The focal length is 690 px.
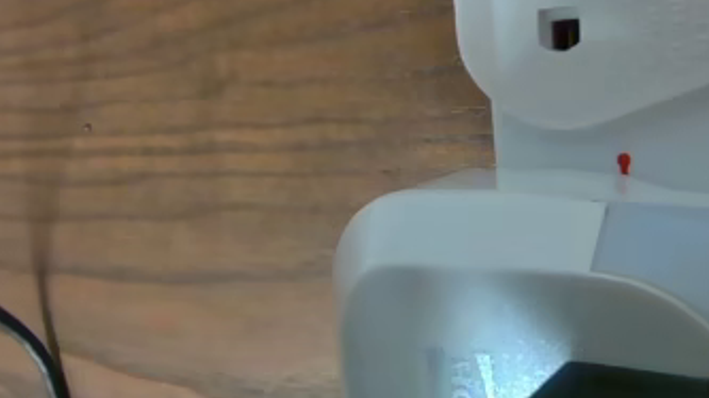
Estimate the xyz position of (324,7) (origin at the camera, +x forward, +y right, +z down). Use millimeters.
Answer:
(150, -6, -41)

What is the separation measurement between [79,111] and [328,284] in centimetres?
8.8

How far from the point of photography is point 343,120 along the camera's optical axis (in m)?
0.153

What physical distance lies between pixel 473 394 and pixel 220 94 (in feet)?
0.371

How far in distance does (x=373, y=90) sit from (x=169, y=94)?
0.060 meters

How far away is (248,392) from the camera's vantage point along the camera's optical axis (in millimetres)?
188

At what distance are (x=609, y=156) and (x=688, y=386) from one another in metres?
0.043

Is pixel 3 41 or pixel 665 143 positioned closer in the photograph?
pixel 665 143

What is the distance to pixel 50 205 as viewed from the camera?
218mm

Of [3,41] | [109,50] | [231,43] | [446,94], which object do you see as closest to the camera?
[446,94]

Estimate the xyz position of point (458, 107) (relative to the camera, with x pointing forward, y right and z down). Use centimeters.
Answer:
(13.7, 2.1, -1.8)

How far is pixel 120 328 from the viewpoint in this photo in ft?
0.695

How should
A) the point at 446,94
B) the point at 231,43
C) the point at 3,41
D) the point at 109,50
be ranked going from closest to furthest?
the point at 446,94 → the point at 231,43 → the point at 109,50 → the point at 3,41

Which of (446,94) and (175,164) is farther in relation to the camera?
(175,164)

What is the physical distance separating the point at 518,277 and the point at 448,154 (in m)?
0.069

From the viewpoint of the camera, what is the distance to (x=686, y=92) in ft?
0.288

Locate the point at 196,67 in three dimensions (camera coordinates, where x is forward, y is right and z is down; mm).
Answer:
(174, -37, -32)

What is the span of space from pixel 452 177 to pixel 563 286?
0.034 meters

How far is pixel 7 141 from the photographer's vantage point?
222 mm

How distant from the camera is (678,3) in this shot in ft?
0.280

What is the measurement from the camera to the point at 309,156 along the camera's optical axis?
0.161m

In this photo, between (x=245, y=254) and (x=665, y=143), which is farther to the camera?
(x=245, y=254)

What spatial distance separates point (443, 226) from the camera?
8.3 centimetres
